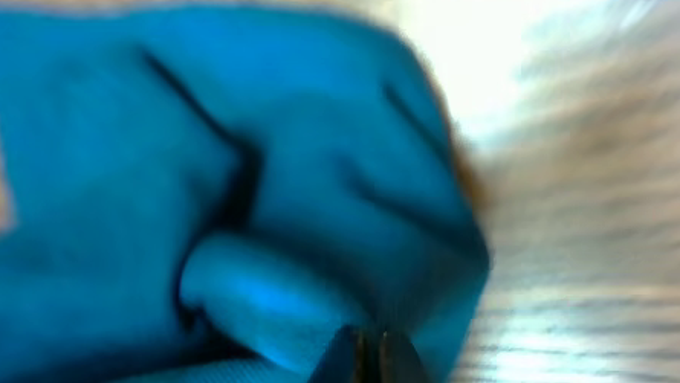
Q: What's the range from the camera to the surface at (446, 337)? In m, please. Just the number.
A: 0.167
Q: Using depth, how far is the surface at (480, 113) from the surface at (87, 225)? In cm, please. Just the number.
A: 16.7
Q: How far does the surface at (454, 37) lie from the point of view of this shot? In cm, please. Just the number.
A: 15.1
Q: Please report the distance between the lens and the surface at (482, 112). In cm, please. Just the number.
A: 15.3
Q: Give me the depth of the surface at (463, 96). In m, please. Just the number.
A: 0.155
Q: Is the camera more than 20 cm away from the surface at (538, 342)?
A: no
